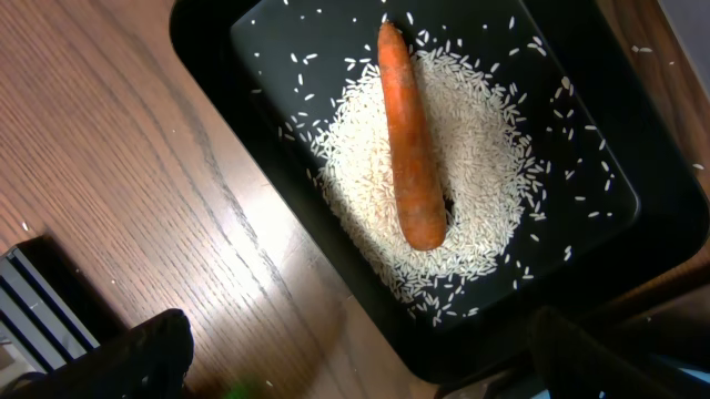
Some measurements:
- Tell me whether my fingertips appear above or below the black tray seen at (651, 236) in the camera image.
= below
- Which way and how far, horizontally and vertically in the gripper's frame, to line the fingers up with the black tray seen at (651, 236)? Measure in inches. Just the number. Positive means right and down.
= [7.0, 1.7]
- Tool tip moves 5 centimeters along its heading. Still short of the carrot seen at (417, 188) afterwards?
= yes
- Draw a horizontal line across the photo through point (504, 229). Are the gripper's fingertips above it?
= no
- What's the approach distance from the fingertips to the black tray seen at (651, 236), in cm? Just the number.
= 11.4
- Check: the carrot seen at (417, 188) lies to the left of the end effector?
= no
